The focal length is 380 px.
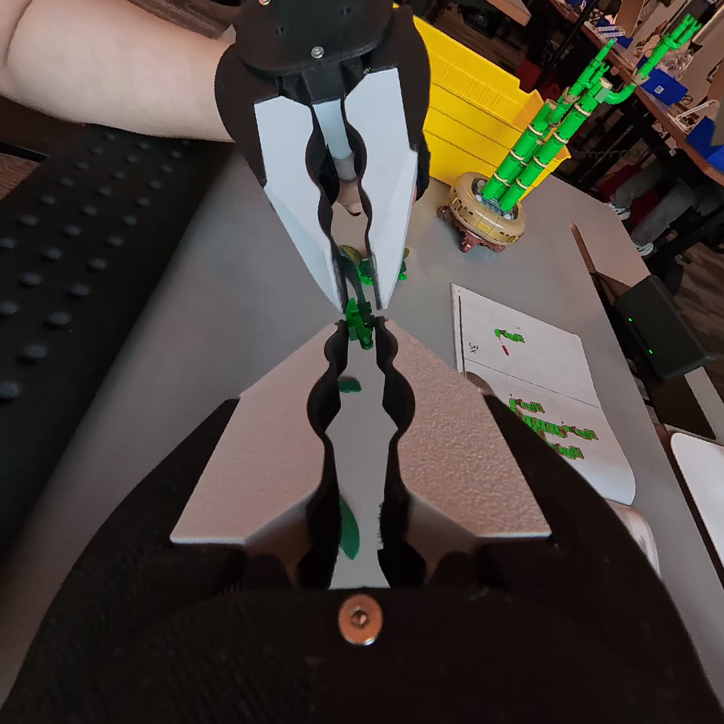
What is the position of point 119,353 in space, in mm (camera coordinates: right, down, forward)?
(-144, -5, 228)

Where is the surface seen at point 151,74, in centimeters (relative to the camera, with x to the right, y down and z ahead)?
(-14.8, -20.3, 26.6)

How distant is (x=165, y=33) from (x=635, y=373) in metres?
0.573

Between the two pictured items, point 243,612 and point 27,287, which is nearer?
point 243,612

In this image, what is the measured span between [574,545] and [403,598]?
31 millimetres

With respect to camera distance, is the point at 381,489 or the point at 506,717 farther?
the point at 381,489

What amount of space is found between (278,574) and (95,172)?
0.315 meters

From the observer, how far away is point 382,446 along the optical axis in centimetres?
26.5

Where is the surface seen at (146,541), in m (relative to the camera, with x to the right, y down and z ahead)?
(-0.036, 0.030, 0.064)

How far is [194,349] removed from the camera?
248 millimetres

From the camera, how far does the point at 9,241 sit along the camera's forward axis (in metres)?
0.216

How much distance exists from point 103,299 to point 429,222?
351 mm

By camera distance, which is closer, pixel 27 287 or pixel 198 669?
pixel 198 669

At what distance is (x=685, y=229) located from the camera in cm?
203.6

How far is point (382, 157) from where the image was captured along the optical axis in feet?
0.504

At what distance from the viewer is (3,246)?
0.215 meters

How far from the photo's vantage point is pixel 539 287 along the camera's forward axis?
473 millimetres

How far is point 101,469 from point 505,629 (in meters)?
0.210

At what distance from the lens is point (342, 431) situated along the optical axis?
0.851 ft

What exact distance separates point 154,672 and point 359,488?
0.203 metres

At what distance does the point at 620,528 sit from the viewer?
65mm
